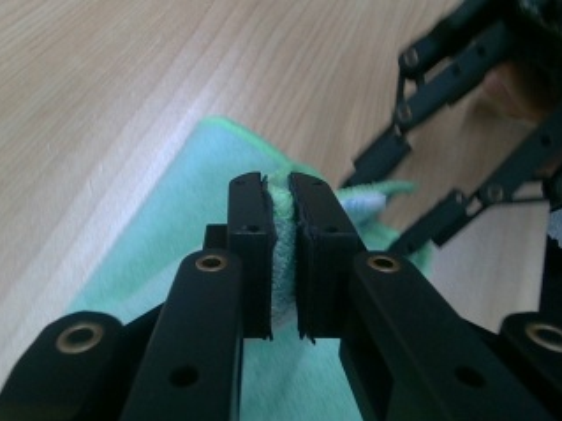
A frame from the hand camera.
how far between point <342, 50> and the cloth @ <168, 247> 16.7 centimeters.
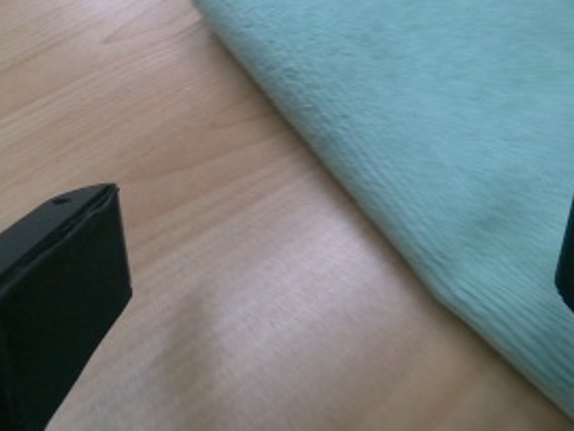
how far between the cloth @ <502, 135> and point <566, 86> 3.3 centimeters.
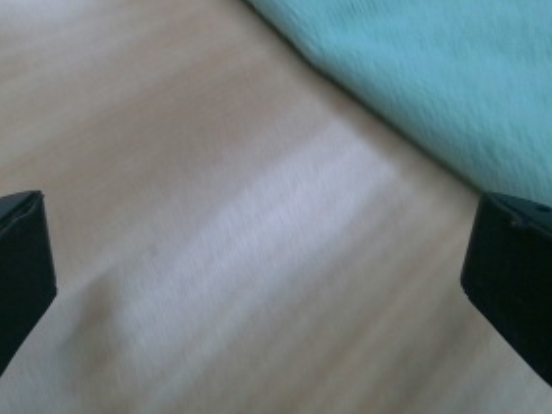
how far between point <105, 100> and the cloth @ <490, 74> 13.0 centimeters.
